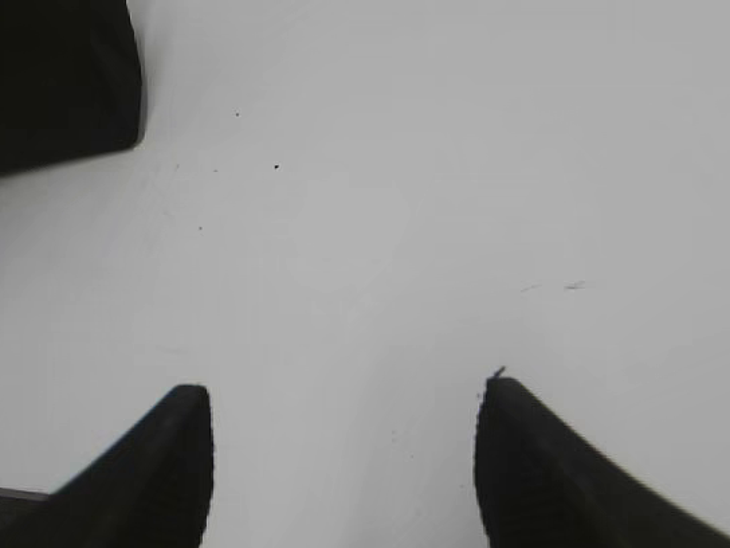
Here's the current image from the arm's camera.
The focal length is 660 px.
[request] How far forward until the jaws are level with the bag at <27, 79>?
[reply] About 0.358 metres.
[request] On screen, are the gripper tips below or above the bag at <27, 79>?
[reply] Below.
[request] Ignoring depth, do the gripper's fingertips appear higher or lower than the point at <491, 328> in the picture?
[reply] Lower.
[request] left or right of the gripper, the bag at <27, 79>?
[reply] Left.
